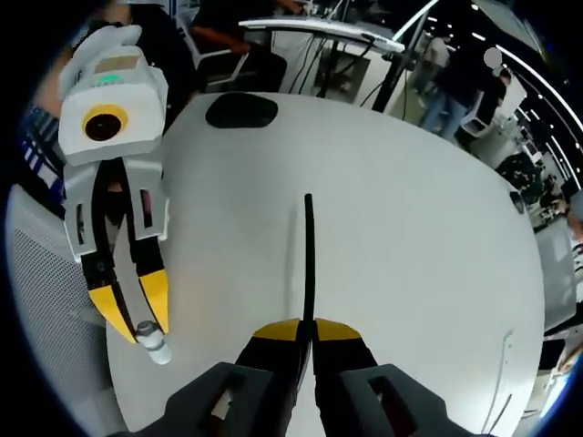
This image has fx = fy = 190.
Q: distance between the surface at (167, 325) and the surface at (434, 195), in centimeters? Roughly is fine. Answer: ~34 cm.
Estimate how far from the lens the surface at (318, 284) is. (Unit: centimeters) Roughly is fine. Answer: ~15 cm.
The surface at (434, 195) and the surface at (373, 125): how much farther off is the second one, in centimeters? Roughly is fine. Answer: ~5 cm.
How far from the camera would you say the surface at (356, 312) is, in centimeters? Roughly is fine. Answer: ~15 cm.
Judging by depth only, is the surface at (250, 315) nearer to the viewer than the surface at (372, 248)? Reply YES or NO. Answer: YES.
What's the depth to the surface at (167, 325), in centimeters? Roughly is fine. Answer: ~10 cm.
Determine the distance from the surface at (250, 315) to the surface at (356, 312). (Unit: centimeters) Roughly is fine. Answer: ~9 cm.
